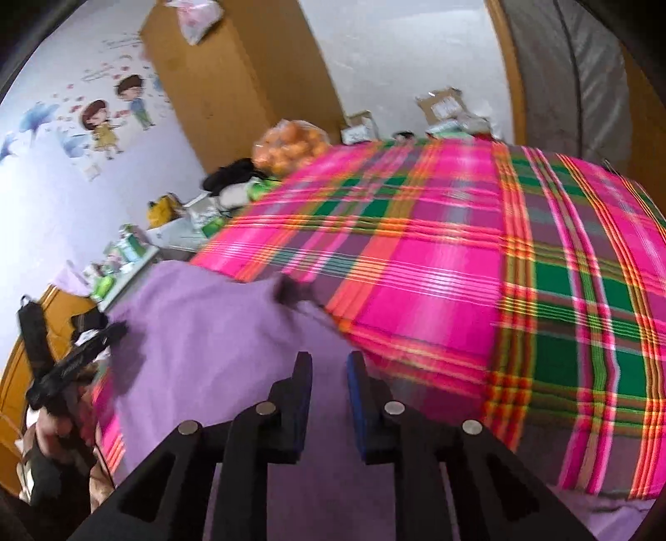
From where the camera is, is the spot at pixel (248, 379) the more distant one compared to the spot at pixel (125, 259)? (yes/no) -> no
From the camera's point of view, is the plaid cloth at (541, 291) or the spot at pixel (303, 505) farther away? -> the plaid cloth at (541, 291)
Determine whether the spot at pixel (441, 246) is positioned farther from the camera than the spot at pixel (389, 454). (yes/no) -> yes
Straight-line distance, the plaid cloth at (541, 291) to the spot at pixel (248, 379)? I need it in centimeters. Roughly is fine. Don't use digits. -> twenty-two centimetres
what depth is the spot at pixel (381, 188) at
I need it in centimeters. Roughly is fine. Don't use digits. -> thirty-three centimetres
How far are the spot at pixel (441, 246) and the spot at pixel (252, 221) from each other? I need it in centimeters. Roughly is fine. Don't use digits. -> thirty centimetres
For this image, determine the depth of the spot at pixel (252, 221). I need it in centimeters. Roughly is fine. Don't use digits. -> thirty-nine centimetres
